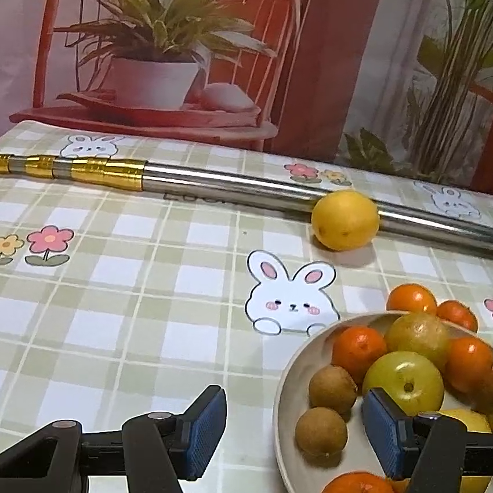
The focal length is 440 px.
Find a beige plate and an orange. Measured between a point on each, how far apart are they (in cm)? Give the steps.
Beige plate: pixel (306, 480), depth ≈ 21.2 cm
Orange: pixel (409, 297), depth ≈ 30.9 cm
Difference across the image ≈ 12.2 cm
Depth difference = 30.9 - 21.2 = 9.7 cm
Total distance = √(difference across the image² + depth difference²) = √(12.2² + 9.7²) = 15.6 cm
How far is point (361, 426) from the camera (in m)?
0.245
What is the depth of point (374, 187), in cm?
50.5
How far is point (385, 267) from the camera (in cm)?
38.0
